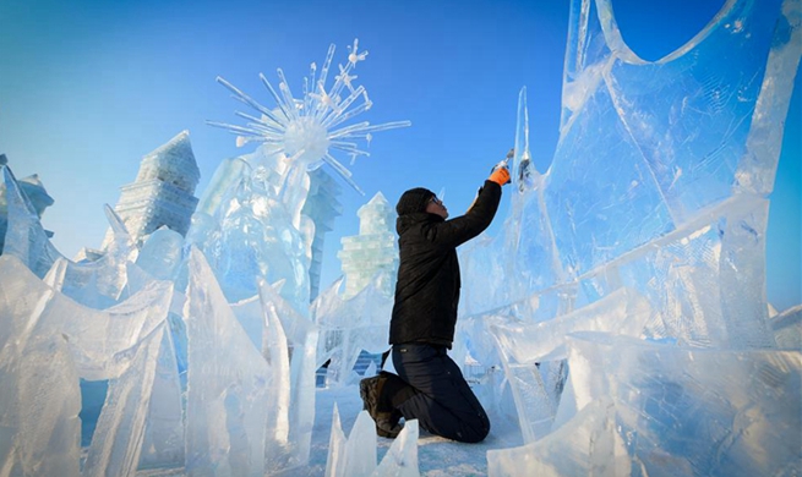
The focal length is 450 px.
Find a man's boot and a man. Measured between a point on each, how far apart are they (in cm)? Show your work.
Man's boot: pixel (381, 404), depth ≈ 243.3 cm
Man: pixel (431, 321), depth ≈ 240.9 cm
Difference across the image ≈ 52.4 cm
Depth difference = 243.3 − 240.9 = 2.4 cm
Total distance = √(difference across the image² + depth difference²) = √(52.4² + 2.4²) = 52.5 cm
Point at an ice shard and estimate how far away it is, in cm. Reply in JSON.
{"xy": [292, 384], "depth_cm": 202.2}
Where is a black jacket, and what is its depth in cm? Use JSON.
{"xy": [434, 270], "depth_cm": 250.1}
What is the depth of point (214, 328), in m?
1.718
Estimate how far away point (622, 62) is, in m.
2.496
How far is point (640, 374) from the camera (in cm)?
153.0
